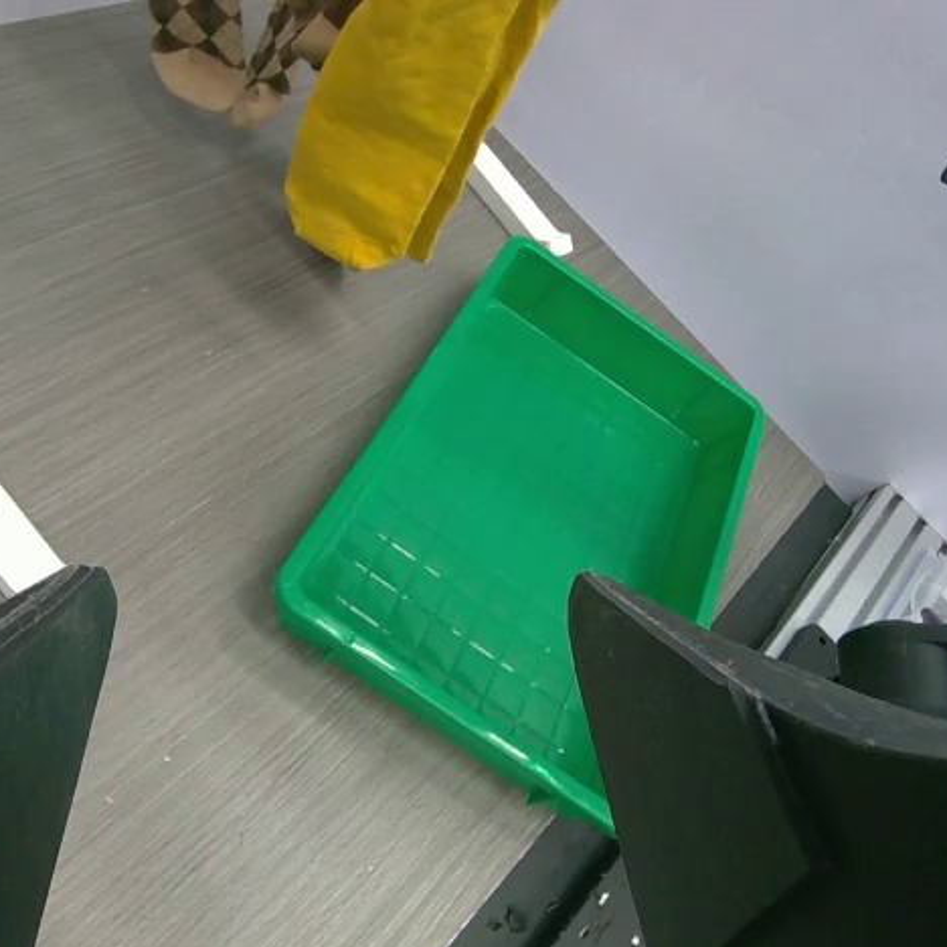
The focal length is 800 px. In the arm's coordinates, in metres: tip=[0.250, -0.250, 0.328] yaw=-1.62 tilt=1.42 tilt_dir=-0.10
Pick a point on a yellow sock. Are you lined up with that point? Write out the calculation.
Yellow sock: at (417, 79)
Spot straight below the gripper: (154, 819)
Error right in the image ≈ 0.060 m
Error up in the image ≈ 0.294 m
Image right, in the arm's axes = (cos(yaw), sin(yaw)) = (cos(-1.62), sin(-1.62)) = (-0.049, -0.999)
Image up, in the arm's axes = (-sin(yaw), cos(yaw)) = (0.999, -0.049)
Move = error right × image right + error up × image up = 0.060 × (-0.049, -0.999) + 0.294 × (0.999, -0.049) = (0.291, -0.074) m
Target = tip + move = (0.250, -0.250) + (0.291, -0.074) = (0.541, -0.324) m
Length of the move = √(0.291² + (-0.074)²) = 0.300 m
Lined up (within 0.02 m)? 0.300 ≥ 0.02, so no
